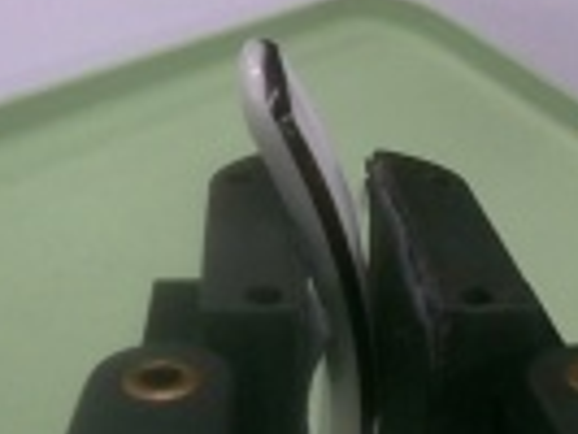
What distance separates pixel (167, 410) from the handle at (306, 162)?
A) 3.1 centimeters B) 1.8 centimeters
A) 3.1 centimeters
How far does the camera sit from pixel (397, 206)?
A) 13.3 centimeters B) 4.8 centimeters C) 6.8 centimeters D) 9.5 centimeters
D) 9.5 centimeters
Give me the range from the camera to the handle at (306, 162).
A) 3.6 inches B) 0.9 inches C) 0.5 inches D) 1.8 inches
A) 3.6 inches
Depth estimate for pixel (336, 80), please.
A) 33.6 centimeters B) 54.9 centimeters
A) 33.6 centimeters
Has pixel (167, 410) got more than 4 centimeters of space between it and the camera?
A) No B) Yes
B) Yes
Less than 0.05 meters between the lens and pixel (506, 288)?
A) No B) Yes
A) No
